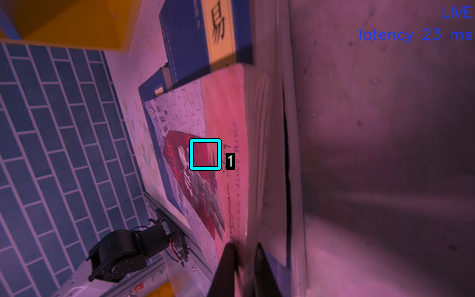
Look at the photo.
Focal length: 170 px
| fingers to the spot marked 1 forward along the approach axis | 1.4 inches |
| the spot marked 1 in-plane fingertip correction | left by 0.8 inches; up by 1.5 inches |
